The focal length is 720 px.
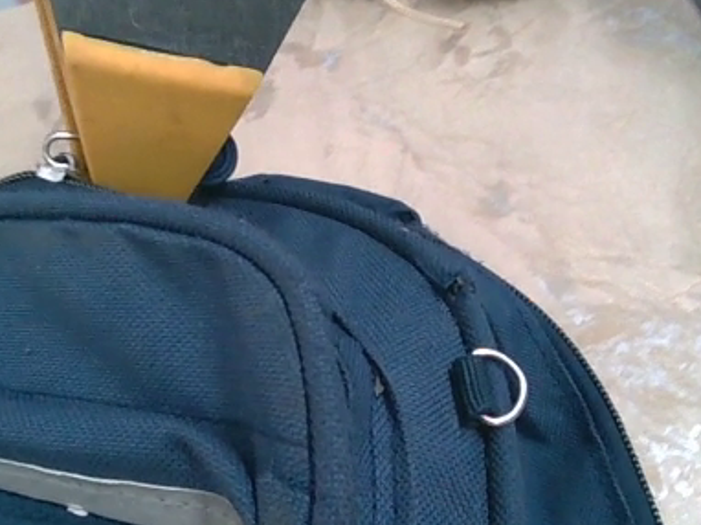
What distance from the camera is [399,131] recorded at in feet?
1.231

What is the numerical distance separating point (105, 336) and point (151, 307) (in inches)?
0.44

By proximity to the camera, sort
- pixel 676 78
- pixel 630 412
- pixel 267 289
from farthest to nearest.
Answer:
pixel 676 78 > pixel 630 412 > pixel 267 289

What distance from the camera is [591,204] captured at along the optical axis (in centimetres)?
31.7

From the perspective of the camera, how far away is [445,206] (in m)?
0.332

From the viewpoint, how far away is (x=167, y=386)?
0.113 meters

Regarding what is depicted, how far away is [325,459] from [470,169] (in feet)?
0.902

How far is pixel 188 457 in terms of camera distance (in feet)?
0.351

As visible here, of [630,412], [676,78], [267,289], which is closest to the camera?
[267,289]

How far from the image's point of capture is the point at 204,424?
0.354 ft

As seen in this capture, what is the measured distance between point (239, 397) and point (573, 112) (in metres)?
0.298

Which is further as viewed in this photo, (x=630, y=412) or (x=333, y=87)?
(x=333, y=87)

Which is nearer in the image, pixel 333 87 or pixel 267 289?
pixel 267 289

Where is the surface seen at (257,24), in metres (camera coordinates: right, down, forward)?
(-0.017, -0.043, 0.133)

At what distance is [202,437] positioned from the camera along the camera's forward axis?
10.5cm

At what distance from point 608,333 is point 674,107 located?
13.5 cm

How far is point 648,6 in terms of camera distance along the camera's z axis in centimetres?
40.8

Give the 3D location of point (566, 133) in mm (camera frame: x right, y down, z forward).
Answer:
(100, -60, 351)

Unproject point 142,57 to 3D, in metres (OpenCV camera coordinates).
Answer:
(-0.036, -0.036, 0.125)

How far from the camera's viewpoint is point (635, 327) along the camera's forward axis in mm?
271

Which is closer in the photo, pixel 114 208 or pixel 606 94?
pixel 114 208

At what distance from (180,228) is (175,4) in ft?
0.135

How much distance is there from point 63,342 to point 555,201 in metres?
0.247
